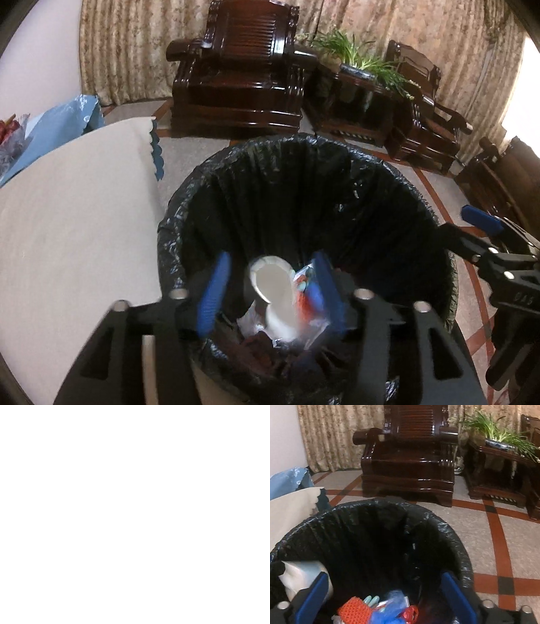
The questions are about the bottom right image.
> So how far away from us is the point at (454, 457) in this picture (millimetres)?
1106 millimetres.
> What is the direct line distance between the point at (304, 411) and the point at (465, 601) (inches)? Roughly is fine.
114 inches.
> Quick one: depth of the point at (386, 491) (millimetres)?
1414 millimetres.
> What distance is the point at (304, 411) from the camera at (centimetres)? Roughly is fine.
171 centimetres.
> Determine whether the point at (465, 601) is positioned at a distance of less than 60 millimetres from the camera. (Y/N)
N.
